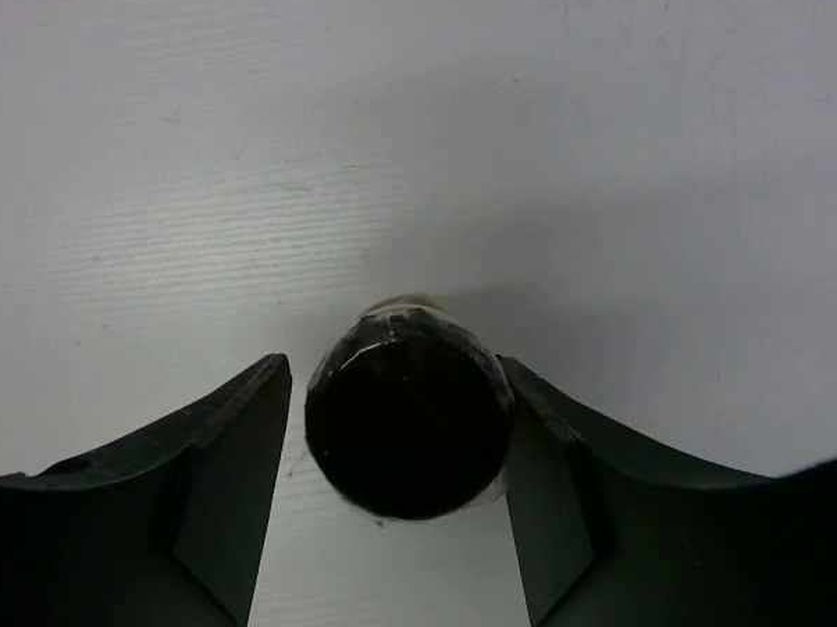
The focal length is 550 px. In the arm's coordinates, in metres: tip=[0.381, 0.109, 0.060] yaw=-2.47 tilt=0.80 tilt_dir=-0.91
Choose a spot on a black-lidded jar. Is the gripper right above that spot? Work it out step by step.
Black-lidded jar: at (409, 426)
Spot straight below the gripper: (387, 367)
Gap right in the picture ~ 0.004 m
Gap up in the picture ~ -0.003 m
Picture right, in the arm's axes = (cos(yaw), sin(yaw)) = (cos(-2.47), sin(-2.47)) = (-0.783, -0.622)
Picture up, in the arm's axes = (-sin(yaw), cos(yaw)) = (0.622, -0.783)
Move = gap right * picture right + gap up * picture up = 0.004 * (-0.783, -0.622) + (-0.003) * (0.622, -0.783) = (-0.005, 0.000) m
Target = tip + move = (0.381, 0.109) + (-0.005, 0.000) = (0.376, 0.109) m
Distance to move = sqrt((-0.005)**2 + 0.000**2) = 0.005 m
Lined up (within 0.02 m)? 0.005 < 0.02, so yes
